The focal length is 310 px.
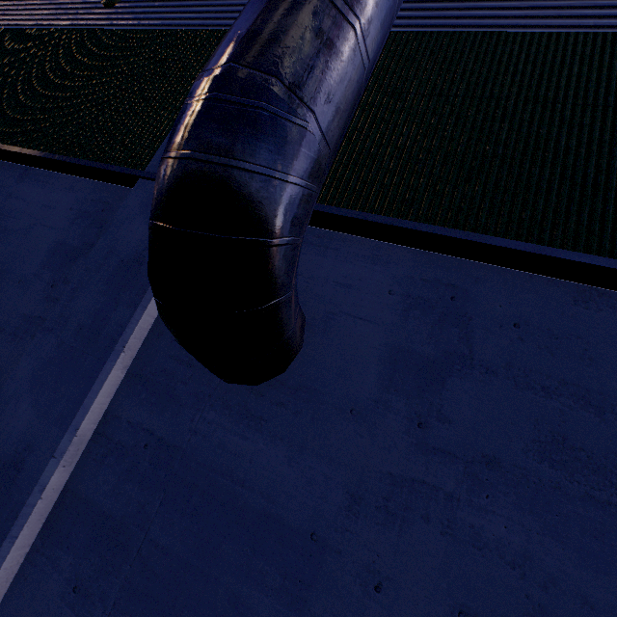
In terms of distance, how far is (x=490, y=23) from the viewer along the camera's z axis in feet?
11.8

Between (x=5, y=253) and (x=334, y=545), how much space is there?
4.82 m

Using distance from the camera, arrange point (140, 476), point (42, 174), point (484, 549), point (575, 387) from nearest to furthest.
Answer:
point (484, 549), point (575, 387), point (140, 476), point (42, 174)

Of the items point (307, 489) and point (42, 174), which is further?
point (42, 174)

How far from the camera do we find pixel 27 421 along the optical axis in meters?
2.63

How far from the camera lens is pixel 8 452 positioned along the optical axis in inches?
101

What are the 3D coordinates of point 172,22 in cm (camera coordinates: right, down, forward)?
(-222, -466, 503)

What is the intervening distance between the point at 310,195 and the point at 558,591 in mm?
2757

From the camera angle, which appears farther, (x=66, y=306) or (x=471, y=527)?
(x=66, y=306)

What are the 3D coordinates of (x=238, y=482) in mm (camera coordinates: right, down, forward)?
(-530, 1320, 2340)

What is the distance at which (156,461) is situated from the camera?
2.52 m

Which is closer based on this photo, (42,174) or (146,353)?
(146,353)

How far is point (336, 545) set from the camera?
82.0 inches

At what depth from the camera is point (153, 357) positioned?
2.87m

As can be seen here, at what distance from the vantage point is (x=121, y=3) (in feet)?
18.5

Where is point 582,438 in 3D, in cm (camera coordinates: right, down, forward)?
(181, 86, 204)

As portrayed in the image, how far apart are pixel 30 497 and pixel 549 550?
12.0 ft

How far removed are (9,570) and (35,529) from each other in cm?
28

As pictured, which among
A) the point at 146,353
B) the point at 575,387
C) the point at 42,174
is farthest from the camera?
the point at 42,174

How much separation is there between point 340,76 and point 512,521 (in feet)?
9.84

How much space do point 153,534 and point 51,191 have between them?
168 inches

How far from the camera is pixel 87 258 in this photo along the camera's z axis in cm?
319

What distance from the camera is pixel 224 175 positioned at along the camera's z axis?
1.57 meters
